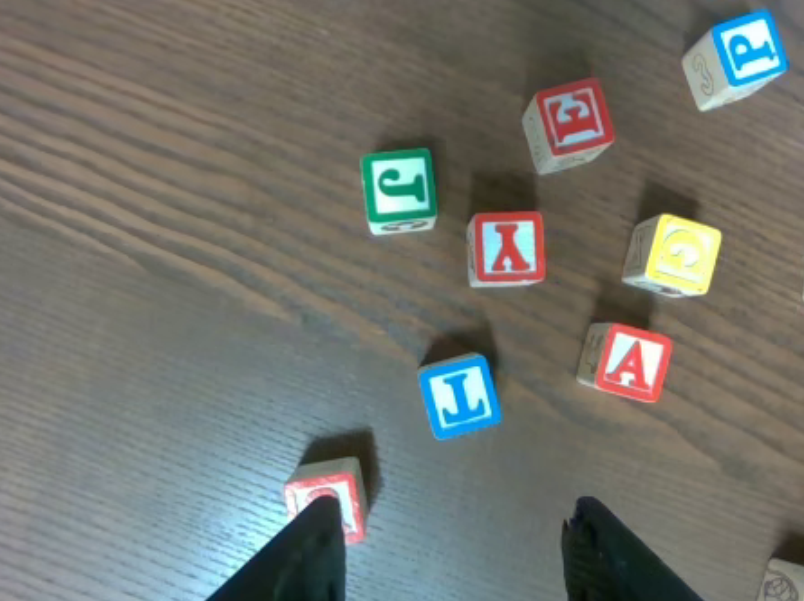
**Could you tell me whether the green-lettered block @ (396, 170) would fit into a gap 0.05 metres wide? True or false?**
True

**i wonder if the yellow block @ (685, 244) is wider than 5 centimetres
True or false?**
False

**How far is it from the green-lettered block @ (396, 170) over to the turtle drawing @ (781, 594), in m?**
About 0.269 metres

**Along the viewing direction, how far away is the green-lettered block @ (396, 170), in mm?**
About 251 millimetres

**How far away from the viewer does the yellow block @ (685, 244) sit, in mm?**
About 260 millimetres

